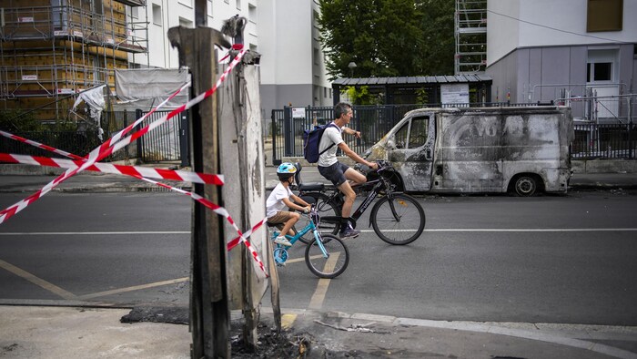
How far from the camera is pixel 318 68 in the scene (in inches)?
2135

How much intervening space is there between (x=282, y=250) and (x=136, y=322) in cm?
229

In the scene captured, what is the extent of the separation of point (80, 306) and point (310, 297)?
2199mm

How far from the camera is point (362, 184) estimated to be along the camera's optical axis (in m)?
8.45

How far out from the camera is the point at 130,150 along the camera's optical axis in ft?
72.5

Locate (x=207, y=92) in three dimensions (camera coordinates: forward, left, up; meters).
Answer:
(3.62, 0.66, 0.52)

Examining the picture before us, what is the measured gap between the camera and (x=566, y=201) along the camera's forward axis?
42.2ft

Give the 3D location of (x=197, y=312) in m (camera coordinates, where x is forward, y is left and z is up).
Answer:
(3.88, 0.78, -0.85)

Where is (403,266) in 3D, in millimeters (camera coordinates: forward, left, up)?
(7359, -1034, -1056)

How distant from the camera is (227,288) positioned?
12.8 feet

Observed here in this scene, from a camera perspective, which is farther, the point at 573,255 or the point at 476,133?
the point at 476,133

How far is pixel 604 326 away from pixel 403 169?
885 centimetres

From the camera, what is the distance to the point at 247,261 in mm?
4238

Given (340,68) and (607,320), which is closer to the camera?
(607,320)

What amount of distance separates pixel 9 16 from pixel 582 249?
79.2 feet

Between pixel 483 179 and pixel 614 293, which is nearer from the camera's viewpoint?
pixel 614 293

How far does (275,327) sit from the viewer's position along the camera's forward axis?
484cm

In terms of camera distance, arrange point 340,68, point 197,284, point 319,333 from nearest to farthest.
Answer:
point 197,284 < point 319,333 < point 340,68

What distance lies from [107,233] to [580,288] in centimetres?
709

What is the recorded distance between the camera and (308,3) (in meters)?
47.7

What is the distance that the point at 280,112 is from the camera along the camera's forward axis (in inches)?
851

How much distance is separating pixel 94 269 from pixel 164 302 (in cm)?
200

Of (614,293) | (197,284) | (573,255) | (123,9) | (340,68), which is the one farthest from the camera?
(340,68)
